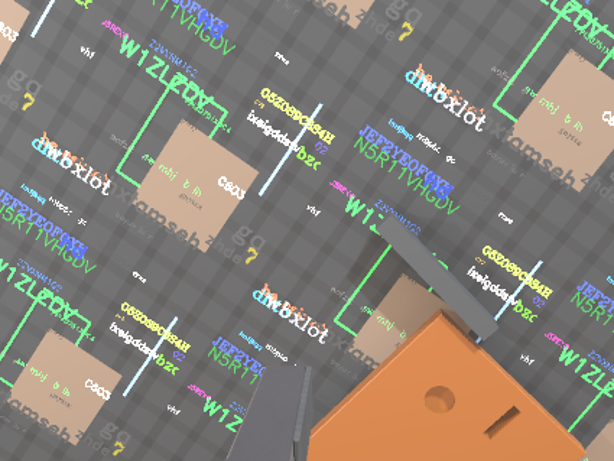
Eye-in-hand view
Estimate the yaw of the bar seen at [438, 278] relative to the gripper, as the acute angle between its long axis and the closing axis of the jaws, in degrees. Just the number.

46

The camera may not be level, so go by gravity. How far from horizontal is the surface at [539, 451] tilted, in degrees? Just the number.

0

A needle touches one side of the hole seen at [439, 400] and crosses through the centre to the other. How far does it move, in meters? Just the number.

0.02

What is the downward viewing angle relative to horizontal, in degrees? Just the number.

77

